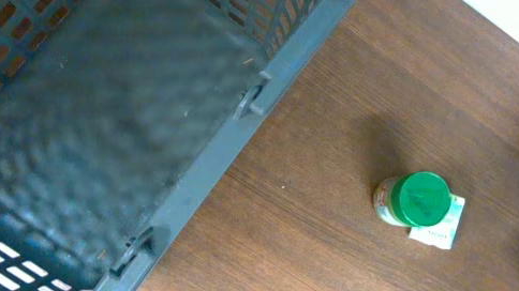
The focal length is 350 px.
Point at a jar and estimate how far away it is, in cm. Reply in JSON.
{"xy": [413, 198], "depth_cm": 40.6}
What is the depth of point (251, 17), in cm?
45.3
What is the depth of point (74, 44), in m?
0.435
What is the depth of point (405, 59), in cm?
50.7
